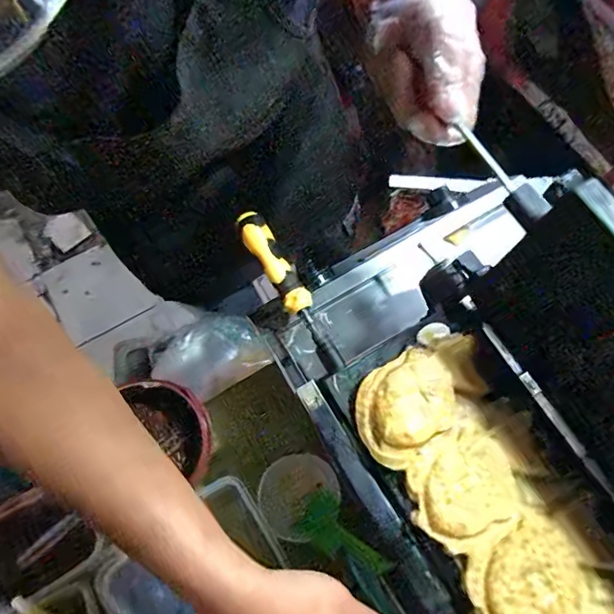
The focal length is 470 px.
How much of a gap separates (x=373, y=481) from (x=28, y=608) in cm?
35.9

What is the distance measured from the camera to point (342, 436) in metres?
0.42

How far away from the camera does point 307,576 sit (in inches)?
13.96

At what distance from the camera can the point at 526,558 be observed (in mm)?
358

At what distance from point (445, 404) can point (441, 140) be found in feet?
0.73

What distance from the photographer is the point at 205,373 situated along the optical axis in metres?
0.71

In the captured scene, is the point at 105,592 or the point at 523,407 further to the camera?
the point at 105,592

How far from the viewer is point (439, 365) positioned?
410 millimetres

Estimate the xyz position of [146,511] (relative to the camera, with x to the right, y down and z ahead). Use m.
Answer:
(-0.115, 0.147, 0.333)

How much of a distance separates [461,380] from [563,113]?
544mm

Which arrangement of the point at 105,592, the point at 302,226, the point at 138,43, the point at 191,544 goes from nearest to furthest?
the point at 191,544 → the point at 105,592 → the point at 138,43 → the point at 302,226

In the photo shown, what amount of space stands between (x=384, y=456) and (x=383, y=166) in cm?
48.5

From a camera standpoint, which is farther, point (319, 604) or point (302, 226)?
point (302, 226)

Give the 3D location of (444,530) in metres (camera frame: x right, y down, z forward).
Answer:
(0.108, 0.175, 0.366)

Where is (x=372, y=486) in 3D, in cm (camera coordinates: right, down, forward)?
(5.7, 15.5, 40.1)

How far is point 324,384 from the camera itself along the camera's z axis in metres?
0.42

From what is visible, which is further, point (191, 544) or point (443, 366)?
point (443, 366)

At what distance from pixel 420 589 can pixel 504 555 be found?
0.07 metres

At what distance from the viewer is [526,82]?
2.441 feet

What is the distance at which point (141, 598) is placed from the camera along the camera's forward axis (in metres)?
0.46

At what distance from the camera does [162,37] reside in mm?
559

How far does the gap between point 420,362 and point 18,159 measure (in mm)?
535

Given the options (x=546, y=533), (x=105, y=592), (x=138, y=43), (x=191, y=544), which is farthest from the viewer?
(x=138, y=43)
